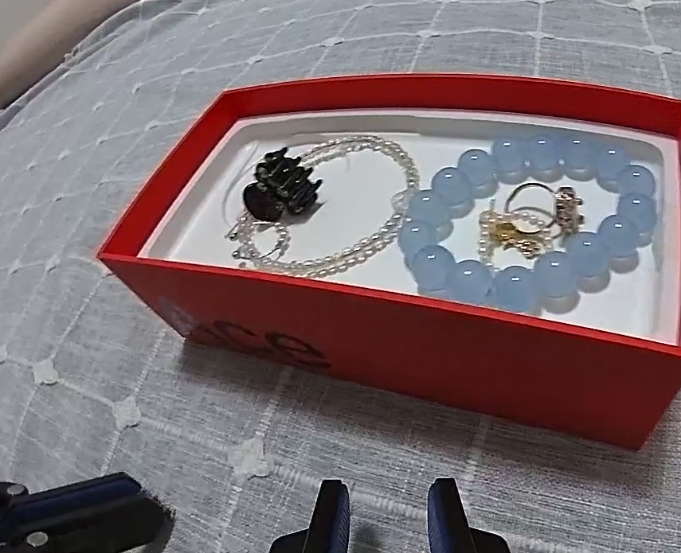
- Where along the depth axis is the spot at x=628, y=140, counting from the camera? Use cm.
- 12.8 cm
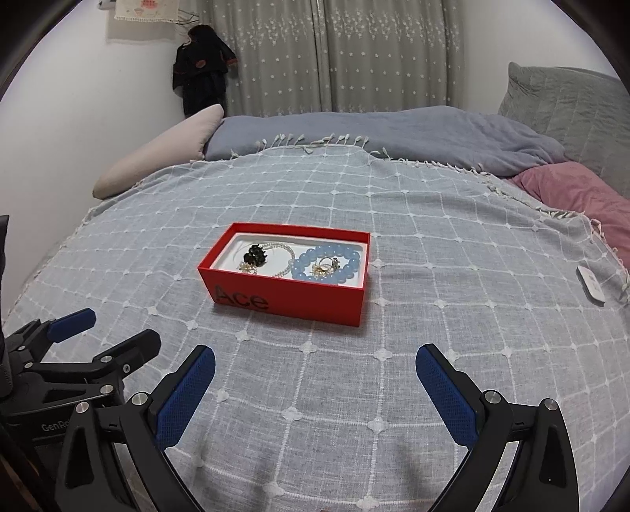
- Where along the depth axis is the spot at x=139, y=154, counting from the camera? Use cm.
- 71.2 cm
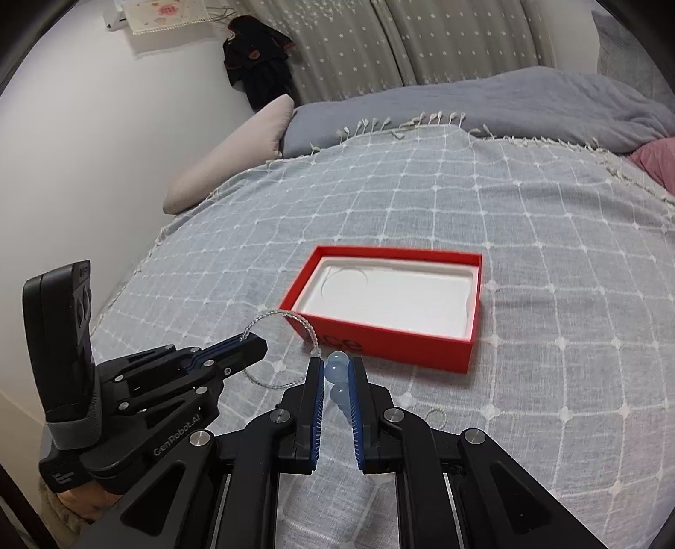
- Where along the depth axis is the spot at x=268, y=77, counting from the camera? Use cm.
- 172.5 cm
